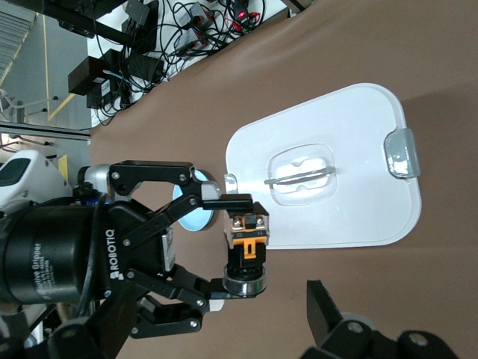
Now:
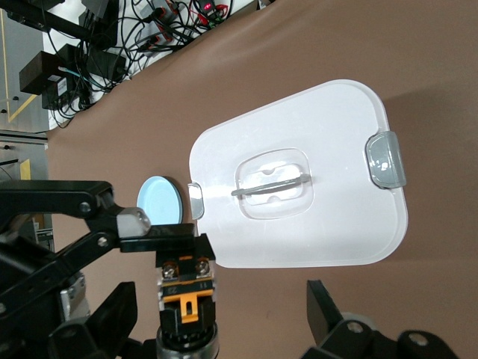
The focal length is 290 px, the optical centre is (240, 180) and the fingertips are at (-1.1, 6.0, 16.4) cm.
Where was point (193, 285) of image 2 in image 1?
[253, 233]
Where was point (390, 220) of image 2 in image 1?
[405, 206]
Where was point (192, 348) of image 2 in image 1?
[249, 278]
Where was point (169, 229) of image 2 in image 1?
[235, 196]
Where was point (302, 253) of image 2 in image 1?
[325, 235]
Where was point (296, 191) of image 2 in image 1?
[321, 181]
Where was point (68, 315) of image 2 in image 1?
[165, 253]
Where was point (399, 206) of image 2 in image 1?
[413, 194]
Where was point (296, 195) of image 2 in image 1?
[322, 185]
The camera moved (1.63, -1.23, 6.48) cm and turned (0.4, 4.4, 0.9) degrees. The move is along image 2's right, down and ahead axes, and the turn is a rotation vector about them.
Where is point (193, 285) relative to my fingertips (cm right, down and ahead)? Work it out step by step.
In image 1: (253, 233)
Lens distortion: small
Corrected for the turn = (253, 233) rotated by (-0.4, -4.4, -0.9) degrees = (232, 235)
Disparity in y = 235 - 285 = -50 px
Pixels from centre = 235 - 180 = 55 px
Depth = (focal length * move down - pixels from centre * move ahead) / disparity = (290 * (-1.23) - 55 * 6.48) / (-50) = (-356.7 - 356.4) / (-50) = -713.1 / (-50) = 14.3 cm
Right of the camera = (x - centre x) * depth / focal length = (193 - 240) * 14.3 / 290 = -2.3 cm
Down from the camera = (y - centre y) * depth / focal length = (285 - 180) * 14.3 / 290 = 5.2 cm
Offset = (right, down, depth) - fingertips = (-2.3, 5.2, 14.3) - (-1.1, 6.0, 16.4) = (-1.2, -0.8, -2.1) cm
Is that point where the fingertips would close? maybe
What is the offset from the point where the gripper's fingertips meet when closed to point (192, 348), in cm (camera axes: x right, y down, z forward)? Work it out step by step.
In image 1: (249, 278)
Lens distortion: small
Corrected for the turn = (249, 278) rotated by (-0.4, -4.4, -0.9) degrees = (228, 280)
Disparity in y = 280 - 348 = -68 px
Pixels from centre = 280 - 180 = 100 px
Depth = (focal length * move down - pixels from centre * move ahead) / disparity = (290 * (-1.23) - 100 * 6.48) / (-68) = (-356.7 - 648) / (-68) = -1004.7 / (-68) = 14.8 cm
Right of the camera = (x - centre x) * depth / focal length = (192 - 240) * 14.8 / 290 = -2.4 cm
Down from the camera = (y - centre y) * depth / focal length = (348 - 180) * 14.8 / 290 = 8.6 cm
Offset = (right, down, depth) - fingertips = (-2.4, 8.6, 14.8) - (-1.1, 6.0, 16.4) = (-1.3, 2.6, -1.6) cm
Is that point where the fingertips would close? no
